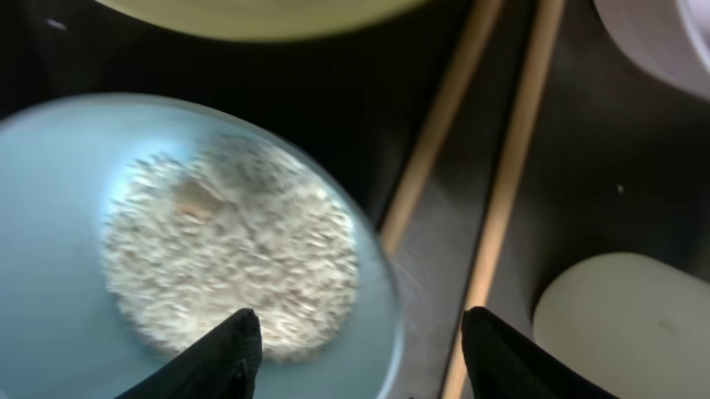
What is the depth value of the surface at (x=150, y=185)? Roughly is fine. Depth: 12 centimeters.
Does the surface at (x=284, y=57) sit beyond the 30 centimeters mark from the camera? no
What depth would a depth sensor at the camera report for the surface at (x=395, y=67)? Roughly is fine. It's roughly 12 centimeters from the lens.
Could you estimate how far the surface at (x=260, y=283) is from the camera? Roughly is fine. It's 13 centimeters away.
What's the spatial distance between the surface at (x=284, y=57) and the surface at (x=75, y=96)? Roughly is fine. Somewhere around 7 centimeters.
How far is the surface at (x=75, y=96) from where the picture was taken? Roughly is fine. Close to 12 centimeters.
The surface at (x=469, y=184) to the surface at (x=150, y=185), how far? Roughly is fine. The distance is about 11 centimeters.
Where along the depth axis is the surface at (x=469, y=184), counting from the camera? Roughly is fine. It's 13 centimeters away.
